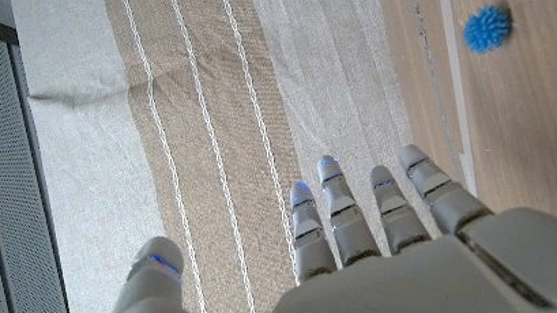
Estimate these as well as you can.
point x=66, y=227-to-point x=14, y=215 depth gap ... 64.6 centimetres
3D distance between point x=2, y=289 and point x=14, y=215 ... 27.0 centimetres
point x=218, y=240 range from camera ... 64.5 centimetres
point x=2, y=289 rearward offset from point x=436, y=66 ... 101.4 centimetres
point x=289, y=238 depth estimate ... 59.8 centimetres
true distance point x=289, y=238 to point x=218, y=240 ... 15.2 centimetres
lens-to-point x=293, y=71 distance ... 61.6 centimetres
